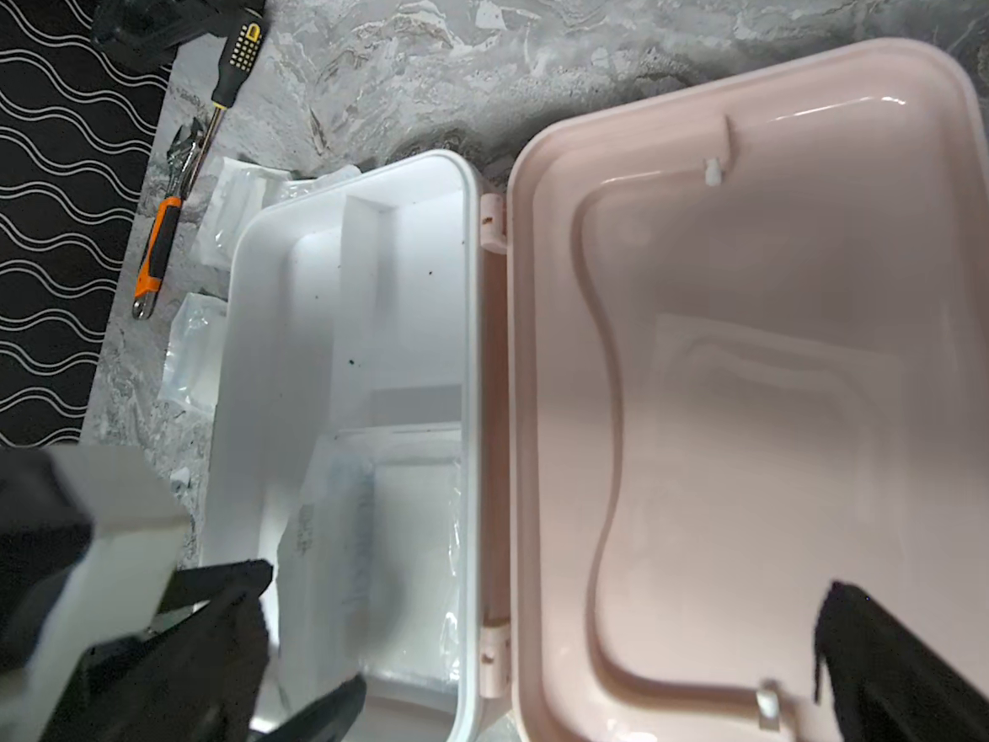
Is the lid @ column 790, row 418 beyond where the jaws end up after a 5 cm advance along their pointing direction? Yes
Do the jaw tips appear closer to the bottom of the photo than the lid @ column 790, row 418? Yes
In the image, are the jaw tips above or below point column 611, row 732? Above
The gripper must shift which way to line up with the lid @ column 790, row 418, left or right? Right
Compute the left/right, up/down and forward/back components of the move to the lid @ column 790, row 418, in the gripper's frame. 8.2 cm to the right, then 3.5 cm down, then 9.8 cm forward
